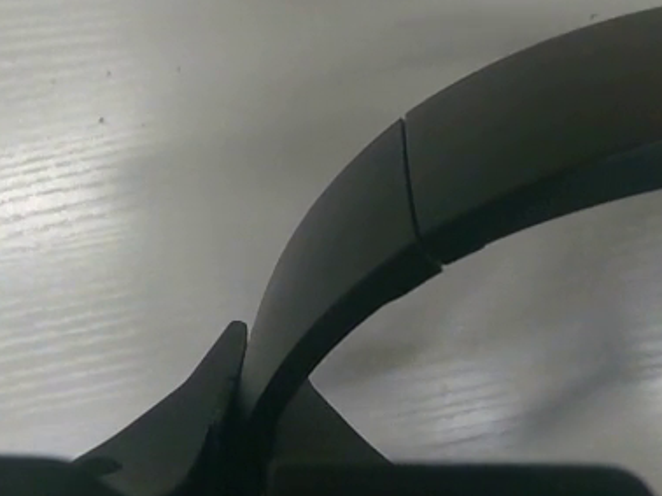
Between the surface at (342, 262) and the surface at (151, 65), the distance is 13.4 centimeters.
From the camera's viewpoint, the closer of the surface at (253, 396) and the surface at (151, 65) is the surface at (253, 396).
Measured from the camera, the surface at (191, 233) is 20.4 centimeters away.
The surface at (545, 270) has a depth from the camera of 23.0 centimeters.
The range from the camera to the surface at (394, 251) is 7.4 centimeters.
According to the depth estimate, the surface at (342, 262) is 8.1 centimeters from the camera.
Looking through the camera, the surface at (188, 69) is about 19.5 centimeters away.
